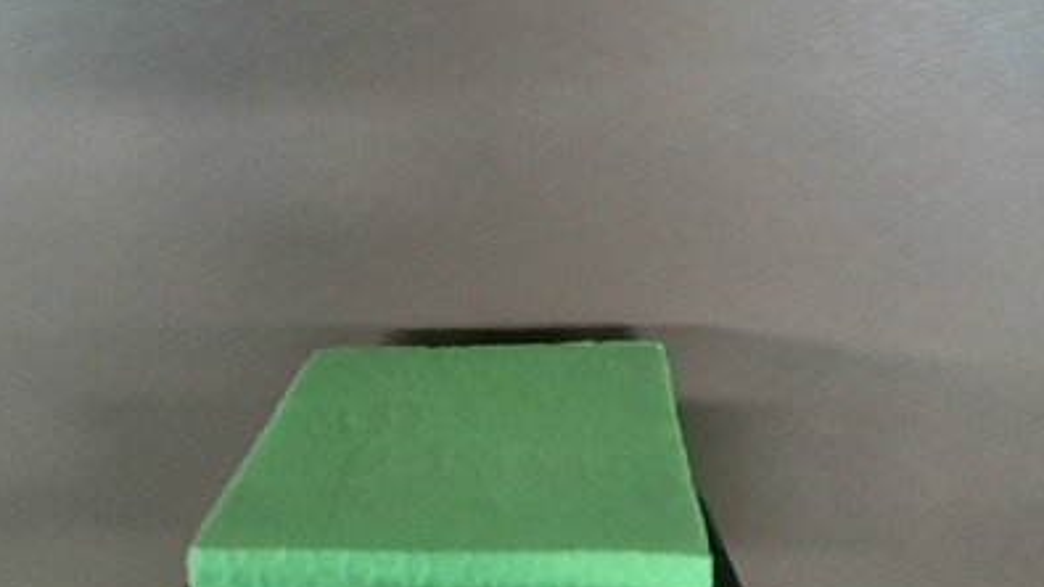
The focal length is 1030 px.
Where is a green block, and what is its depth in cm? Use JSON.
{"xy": [447, 569], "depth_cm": 11.5}
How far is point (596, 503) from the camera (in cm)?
12.3
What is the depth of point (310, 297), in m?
0.186
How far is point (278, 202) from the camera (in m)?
0.183
